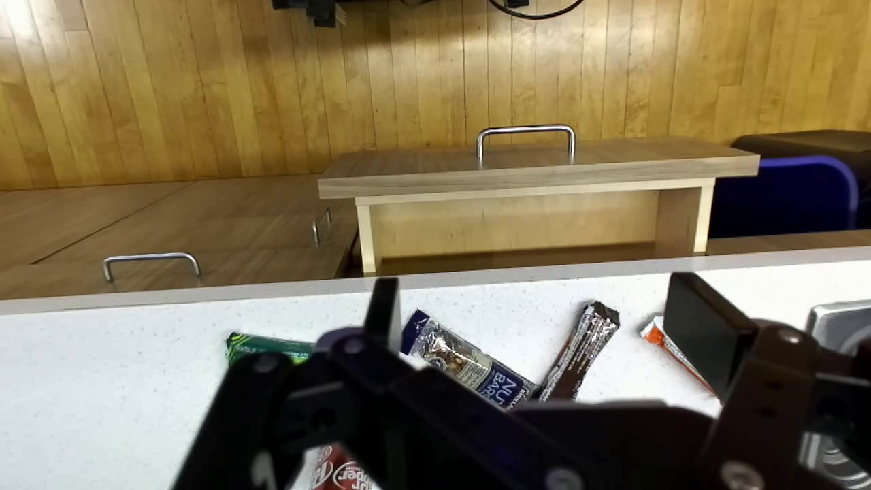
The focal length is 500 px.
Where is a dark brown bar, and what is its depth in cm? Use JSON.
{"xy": [578, 350], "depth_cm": 46.1}
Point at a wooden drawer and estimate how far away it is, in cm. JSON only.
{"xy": [538, 169], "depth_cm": 47.7}
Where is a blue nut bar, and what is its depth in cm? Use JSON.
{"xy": [470, 361], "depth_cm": 47.2}
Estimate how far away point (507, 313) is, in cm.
47.6
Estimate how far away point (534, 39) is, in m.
1.201
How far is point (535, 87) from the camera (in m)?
1.236
